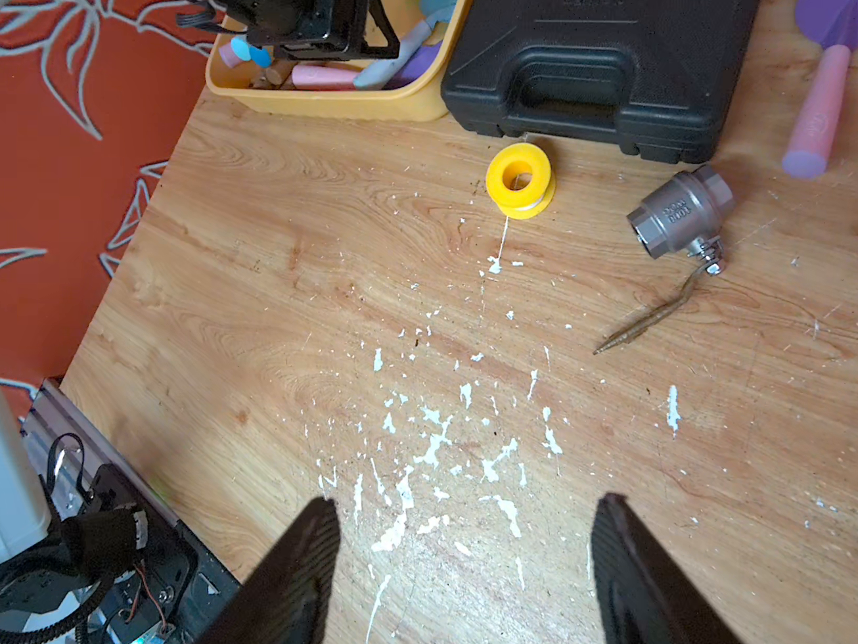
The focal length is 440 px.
forward gap from fingertips along the approach axis to the handle located at (810, 144): 23.1cm.
Euclidean distance to the yellow tape roll located at (521, 183) from fingertips: 34.4cm.
side shift to align with the handle located at (810, 144): 22.3cm right.
